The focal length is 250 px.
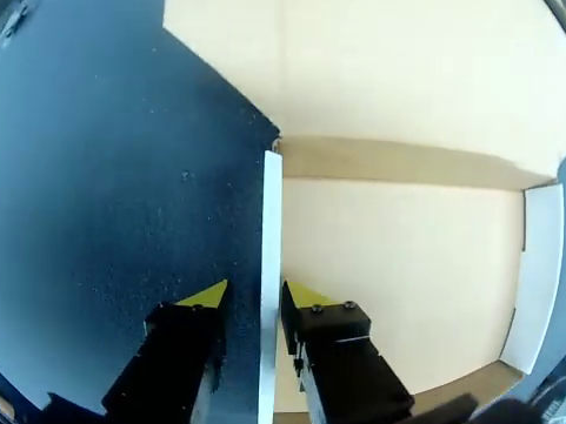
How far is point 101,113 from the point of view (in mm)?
116

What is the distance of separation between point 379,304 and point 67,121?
0.232m

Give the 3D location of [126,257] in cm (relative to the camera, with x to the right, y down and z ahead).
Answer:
(-8.4, 2.7, 11.4)

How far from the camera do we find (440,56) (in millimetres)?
126

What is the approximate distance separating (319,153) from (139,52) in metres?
0.136

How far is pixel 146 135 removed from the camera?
0.118m

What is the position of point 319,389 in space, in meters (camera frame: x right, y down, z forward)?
(0.011, 0.047, 0.053)

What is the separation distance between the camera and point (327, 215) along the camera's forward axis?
0.121 meters

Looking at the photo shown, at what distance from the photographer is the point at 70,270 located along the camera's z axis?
0.365 feet

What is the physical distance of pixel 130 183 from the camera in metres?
0.117

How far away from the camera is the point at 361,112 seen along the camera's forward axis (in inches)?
4.82

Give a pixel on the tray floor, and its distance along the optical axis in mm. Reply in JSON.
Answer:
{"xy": [399, 271], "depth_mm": 121}

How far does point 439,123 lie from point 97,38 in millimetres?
262

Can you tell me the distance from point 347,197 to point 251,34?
0.113 metres

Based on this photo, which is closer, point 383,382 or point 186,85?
point 383,382

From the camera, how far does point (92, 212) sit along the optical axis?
11.5cm

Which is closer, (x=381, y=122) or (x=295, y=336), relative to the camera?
(x=295, y=336)

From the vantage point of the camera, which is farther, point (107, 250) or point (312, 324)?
point (107, 250)
